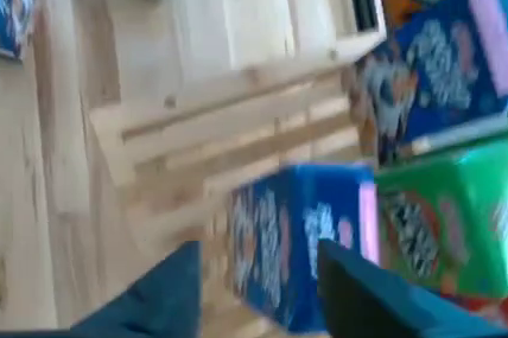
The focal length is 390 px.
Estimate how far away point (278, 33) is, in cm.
49.2
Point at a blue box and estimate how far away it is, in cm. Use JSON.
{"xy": [308, 204], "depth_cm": 12.3}
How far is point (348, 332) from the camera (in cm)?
8.4
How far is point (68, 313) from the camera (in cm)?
40.0
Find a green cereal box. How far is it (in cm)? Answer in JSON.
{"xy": [465, 243], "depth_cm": 19.7}
